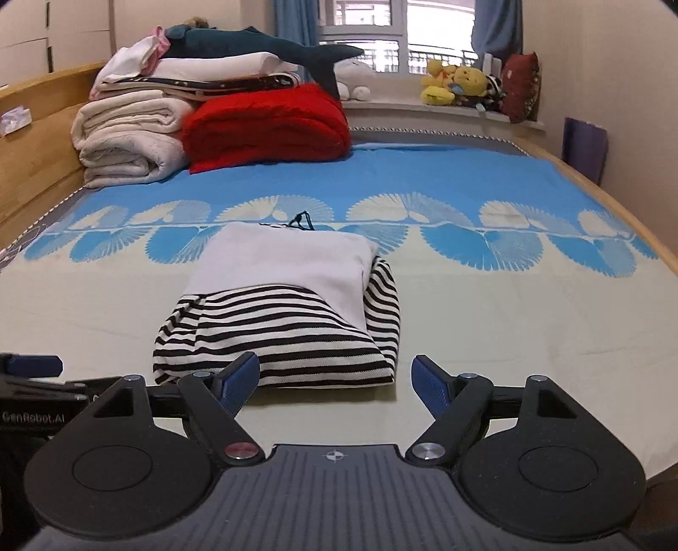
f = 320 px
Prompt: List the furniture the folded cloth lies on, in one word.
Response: Bed

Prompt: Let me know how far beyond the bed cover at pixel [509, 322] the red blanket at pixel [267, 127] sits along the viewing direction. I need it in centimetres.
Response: 52.0

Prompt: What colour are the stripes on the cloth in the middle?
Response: Black and white

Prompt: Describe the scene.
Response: A black gripper with two arms faces a wood-framed bed covered by a blue and cream sheet with a fan-like pattern. A folded white and striped cloth lies in the middle, and folded bedding is stacked at the back left. Behind the bed is a window with blue curtains and plush toys on the sill.

